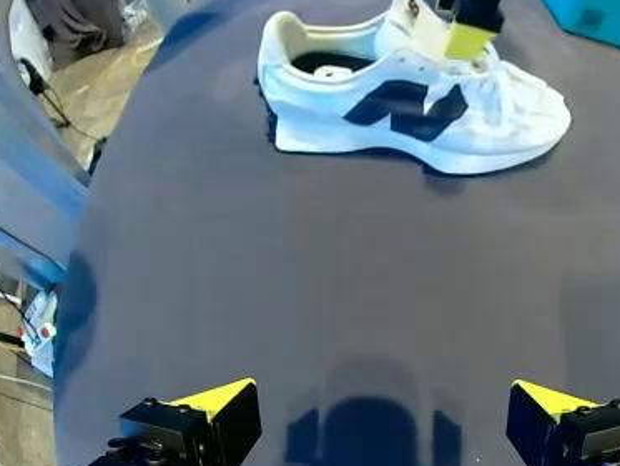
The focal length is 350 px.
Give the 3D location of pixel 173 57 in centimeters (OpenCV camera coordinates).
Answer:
(-21.7, -26.1, 45.4)

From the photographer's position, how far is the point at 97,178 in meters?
0.377

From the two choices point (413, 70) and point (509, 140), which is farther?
point (509, 140)

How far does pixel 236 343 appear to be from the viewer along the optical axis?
0.267 meters

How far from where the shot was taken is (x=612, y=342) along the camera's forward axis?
20.3 cm

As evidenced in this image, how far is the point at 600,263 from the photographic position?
233 mm

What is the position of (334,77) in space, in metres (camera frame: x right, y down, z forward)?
(0.014, -0.119, 0.249)

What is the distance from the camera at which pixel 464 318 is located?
242 mm

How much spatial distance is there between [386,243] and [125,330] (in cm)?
25.3

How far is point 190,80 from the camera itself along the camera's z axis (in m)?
0.416

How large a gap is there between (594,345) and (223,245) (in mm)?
333

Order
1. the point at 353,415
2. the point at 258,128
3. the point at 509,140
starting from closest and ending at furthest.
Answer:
1. the point at 353,415
2. the point at 509,140
3. the point at 258,128

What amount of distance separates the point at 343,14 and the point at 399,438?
509 millimetres

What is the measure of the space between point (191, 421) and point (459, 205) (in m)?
0.269

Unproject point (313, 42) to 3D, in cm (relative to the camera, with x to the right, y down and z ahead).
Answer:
(-0.5, -17.0, 28.1)

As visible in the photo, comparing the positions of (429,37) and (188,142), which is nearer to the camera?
(429,37)

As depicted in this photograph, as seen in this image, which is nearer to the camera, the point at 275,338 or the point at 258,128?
the point at 275,338

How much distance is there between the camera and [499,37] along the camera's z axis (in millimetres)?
373

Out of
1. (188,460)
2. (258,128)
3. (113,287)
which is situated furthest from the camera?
(258,128)

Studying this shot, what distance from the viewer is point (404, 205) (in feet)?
0.951

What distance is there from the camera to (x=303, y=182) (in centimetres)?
31.7

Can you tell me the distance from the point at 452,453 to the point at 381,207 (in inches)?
8.18

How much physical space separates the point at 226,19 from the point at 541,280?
0.557 metres
